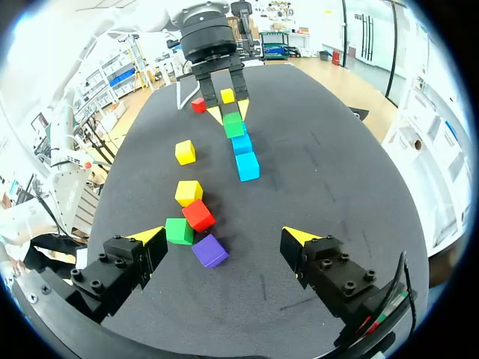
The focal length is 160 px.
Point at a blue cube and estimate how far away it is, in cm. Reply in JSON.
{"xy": [247, 161], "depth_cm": 23.2}
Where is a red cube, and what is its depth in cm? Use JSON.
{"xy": [200, 218], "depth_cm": 19.0}
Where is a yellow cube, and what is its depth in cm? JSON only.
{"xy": [185, 153], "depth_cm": 27.2}
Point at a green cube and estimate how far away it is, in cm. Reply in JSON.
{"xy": [178, 229], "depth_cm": 18.4}
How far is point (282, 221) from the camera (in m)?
0.20
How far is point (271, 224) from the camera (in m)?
0.20
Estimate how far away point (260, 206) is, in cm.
21.8
